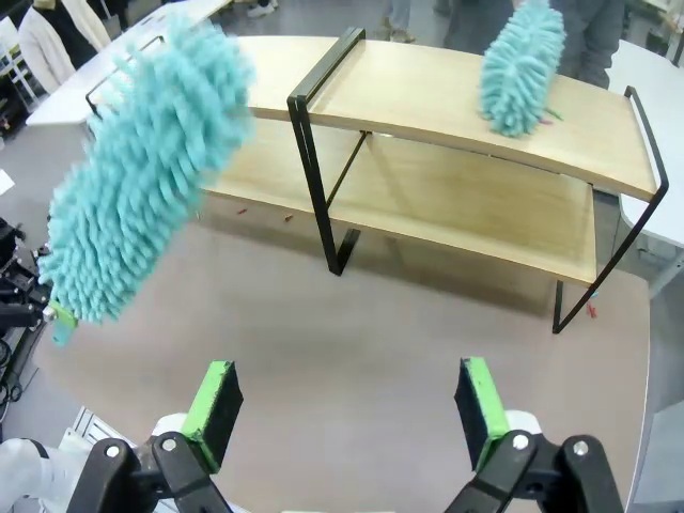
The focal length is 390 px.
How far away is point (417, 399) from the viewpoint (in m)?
0.551

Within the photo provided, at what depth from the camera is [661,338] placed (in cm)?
123.1

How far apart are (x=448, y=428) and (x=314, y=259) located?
1.230ft

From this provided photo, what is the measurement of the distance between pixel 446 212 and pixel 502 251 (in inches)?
3.90

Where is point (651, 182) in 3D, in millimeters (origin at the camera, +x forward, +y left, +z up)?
(303, -321, 84)

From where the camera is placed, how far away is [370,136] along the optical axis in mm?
639

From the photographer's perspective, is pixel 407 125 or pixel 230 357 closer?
pixel 407 125

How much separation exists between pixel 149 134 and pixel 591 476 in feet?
0.872

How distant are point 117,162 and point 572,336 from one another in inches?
26.23

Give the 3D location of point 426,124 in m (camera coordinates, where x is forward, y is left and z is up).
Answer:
(0.369, -0.085, 0.140)

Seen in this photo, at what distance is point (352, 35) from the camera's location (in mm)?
461

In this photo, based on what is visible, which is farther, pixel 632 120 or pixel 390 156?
pixel 390 156

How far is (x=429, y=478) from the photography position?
0.485m

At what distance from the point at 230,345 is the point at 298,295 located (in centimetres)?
14.8

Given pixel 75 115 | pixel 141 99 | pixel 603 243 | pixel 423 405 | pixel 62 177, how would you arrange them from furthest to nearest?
pixel 62 177
pixel 603 243
pixel 75 115
pixel 423 405
pixel 141 99

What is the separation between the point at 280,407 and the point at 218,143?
46.0 centimetres

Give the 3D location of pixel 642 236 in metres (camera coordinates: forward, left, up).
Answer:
(1.390, -1.379, 0.119)

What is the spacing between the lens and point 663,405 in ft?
3.562

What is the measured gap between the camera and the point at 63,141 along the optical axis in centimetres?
263.5

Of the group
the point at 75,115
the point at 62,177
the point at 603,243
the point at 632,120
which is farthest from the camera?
the point at 62,177

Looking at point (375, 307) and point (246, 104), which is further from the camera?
point (375, 307)

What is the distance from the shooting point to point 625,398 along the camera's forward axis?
48.9 cm

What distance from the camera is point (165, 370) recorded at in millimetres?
618
